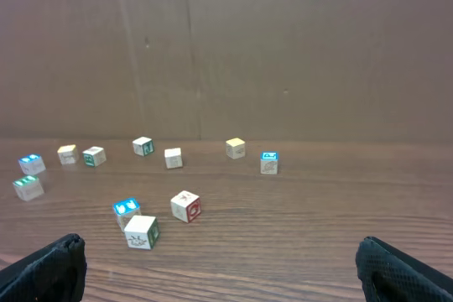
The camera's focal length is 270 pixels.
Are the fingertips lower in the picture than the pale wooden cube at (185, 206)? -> yes
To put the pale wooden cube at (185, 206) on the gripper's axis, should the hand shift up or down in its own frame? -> down
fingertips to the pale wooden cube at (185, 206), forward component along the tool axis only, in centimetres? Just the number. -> 23.7
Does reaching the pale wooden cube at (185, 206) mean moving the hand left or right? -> left
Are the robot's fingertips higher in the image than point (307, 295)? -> yes
